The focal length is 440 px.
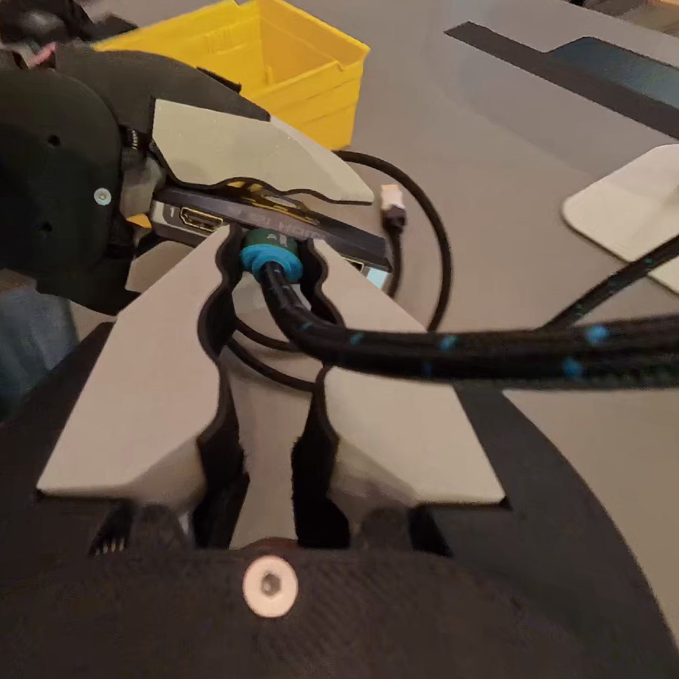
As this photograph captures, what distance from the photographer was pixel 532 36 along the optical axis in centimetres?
58.7

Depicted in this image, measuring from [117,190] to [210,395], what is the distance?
0.104m

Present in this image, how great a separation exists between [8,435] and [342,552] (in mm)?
54

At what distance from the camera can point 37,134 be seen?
0.401 ft

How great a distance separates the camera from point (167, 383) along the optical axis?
7.8cm

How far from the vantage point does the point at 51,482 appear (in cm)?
6.1

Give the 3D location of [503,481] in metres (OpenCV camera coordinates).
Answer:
(0.023, 0.020, 0.073)

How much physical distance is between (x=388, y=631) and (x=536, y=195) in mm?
442

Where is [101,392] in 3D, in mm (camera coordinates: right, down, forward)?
(-42, 9, 74)

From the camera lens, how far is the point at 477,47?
0.576m

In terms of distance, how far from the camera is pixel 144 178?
146mm

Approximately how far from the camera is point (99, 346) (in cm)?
8.2

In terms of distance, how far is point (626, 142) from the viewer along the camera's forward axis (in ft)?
1.521

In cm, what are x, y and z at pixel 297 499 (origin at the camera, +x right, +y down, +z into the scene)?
(-2.9, 9.4, 28.2)

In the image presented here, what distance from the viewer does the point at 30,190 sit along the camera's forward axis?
0.427 feet
